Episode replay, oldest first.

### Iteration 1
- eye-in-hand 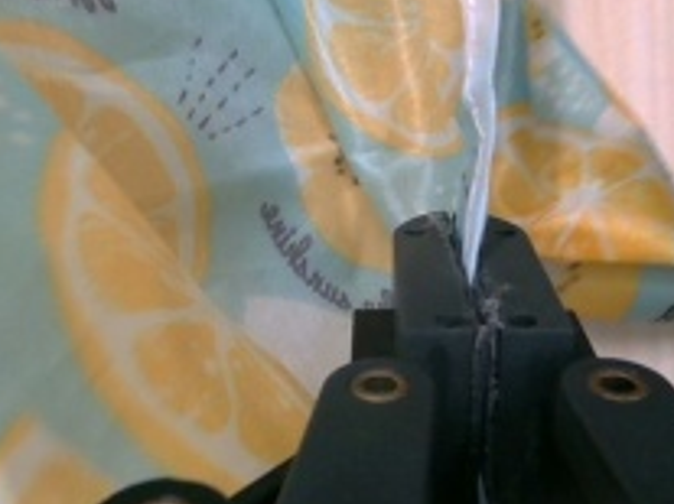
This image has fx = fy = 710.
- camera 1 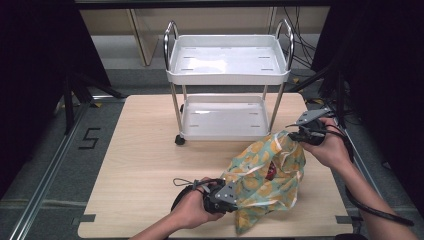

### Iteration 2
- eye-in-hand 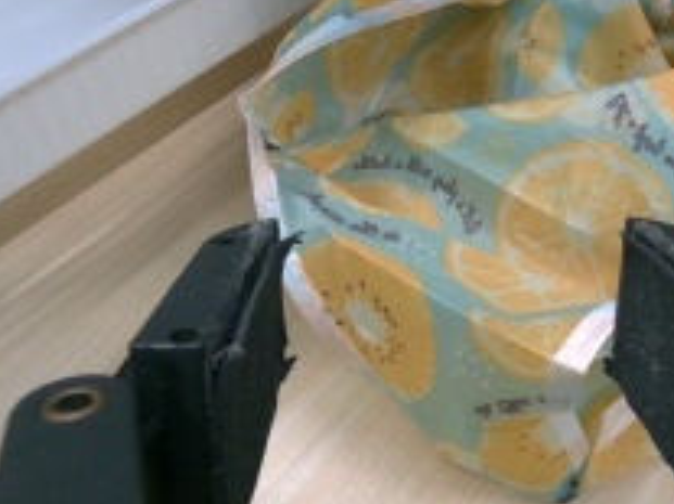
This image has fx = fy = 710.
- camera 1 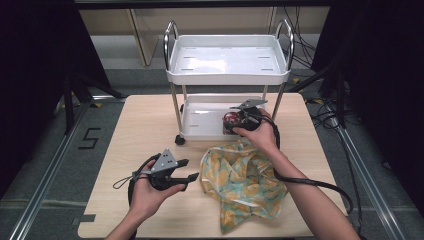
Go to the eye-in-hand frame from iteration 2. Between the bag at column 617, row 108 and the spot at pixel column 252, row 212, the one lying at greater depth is the spot at pixel column 252, row 212.
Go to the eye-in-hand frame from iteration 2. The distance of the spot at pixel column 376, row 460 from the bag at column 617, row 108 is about 12.3 cm.
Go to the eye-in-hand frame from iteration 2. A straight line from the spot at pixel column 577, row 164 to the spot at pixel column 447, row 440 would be 8.3 cm long.
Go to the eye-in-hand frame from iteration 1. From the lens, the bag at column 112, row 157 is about 17.6 cm away.
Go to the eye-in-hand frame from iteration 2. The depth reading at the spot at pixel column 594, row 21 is 22.2 cm.
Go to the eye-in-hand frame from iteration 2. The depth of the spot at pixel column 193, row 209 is 27.2 cm.
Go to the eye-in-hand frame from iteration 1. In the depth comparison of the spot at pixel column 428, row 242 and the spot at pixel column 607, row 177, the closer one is the spot at pixel column 428, row 242.
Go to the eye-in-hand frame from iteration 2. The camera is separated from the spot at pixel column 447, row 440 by 18.7 cm.
